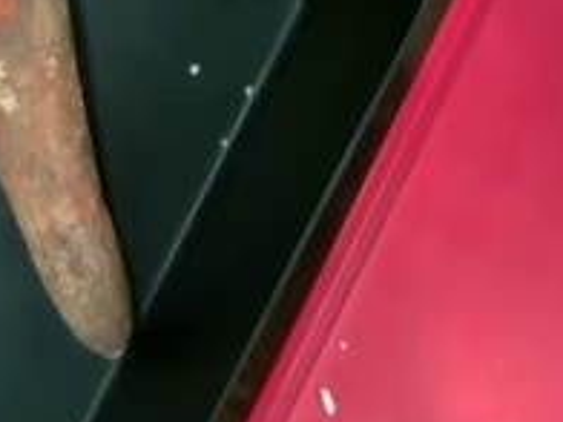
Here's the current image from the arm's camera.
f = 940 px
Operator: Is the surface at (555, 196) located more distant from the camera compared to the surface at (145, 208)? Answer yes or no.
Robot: Yes.
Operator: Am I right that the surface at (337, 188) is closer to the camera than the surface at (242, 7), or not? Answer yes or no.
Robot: Yes.
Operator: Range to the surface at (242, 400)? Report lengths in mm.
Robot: 213
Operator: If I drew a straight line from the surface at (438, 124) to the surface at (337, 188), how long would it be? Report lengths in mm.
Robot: 59
